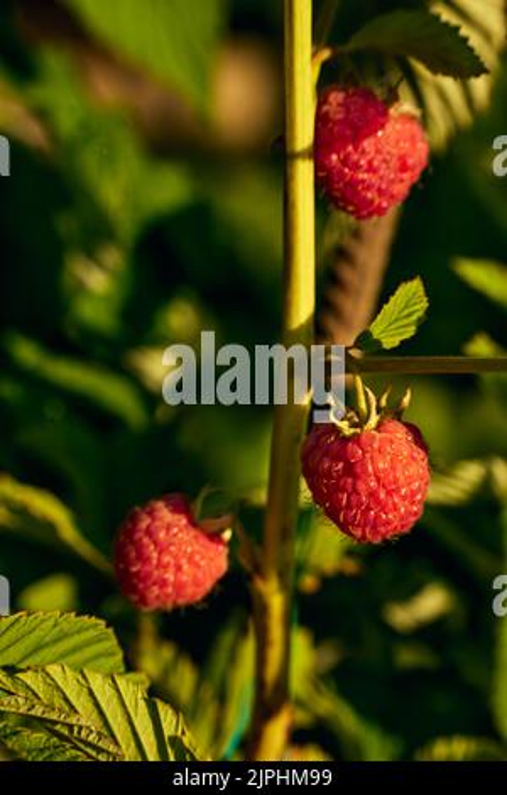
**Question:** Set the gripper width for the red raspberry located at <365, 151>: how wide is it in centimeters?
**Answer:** 1.8 cm.

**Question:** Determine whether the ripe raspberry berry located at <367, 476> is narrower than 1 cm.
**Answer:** No.

